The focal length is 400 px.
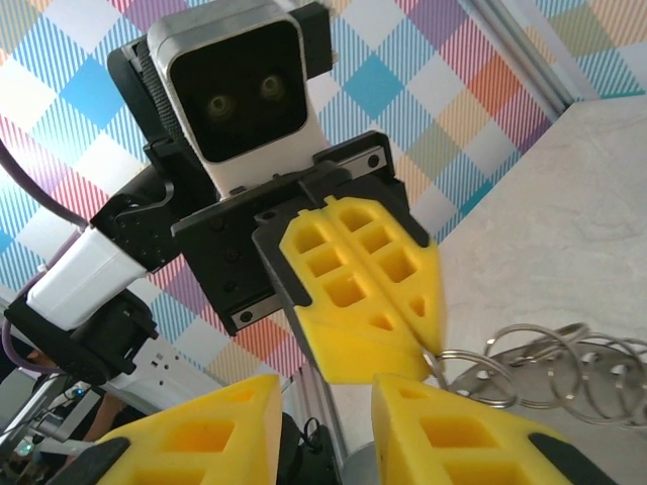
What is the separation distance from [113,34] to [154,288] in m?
0.46

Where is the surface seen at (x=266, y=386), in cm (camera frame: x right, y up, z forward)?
(-1.1, -3.0, 8.3)

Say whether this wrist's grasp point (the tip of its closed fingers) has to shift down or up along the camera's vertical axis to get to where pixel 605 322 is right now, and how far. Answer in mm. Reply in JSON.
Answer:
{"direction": "down", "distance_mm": 49}

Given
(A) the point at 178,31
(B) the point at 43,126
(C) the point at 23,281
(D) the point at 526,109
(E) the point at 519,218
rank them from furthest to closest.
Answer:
(D) the point at 526,109, (C) the point at 23,281, (B) the point at 43,126, (E) the point at 519,218, (A) the point at 178,31

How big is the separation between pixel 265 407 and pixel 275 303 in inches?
4.31

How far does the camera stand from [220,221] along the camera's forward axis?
15.2cm

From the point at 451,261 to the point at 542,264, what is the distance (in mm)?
183

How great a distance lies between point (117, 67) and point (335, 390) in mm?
644

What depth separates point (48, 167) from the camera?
27.57 inches

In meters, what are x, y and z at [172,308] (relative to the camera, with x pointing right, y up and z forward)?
(-0.291, -0.129, 0.788)

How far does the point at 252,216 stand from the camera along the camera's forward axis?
15.7 cm

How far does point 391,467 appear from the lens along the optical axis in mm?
71

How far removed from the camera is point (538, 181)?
2.187 ft

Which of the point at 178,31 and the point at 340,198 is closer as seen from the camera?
the point at 178,31

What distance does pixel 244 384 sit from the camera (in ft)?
0.28

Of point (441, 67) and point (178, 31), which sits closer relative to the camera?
point (178, 31)

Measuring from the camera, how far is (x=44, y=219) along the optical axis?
0.72 m

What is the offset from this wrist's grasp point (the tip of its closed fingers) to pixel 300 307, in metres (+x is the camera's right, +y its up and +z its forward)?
(-0.007, 0.016, 0.024)

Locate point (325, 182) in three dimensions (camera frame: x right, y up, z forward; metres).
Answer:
(0.002, 0.024, 0.153)

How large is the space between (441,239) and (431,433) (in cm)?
81.2

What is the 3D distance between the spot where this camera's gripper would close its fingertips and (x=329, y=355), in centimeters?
2.5

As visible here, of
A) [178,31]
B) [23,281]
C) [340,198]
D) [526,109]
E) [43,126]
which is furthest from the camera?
[526,109]

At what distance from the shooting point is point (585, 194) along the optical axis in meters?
0.56

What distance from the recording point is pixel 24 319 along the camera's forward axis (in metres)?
0.38

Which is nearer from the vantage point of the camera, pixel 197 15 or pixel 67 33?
pixel 197 15

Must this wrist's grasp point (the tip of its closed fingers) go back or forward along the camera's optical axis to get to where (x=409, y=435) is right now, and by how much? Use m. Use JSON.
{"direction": "back", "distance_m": 0.029}

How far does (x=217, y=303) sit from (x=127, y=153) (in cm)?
64.8
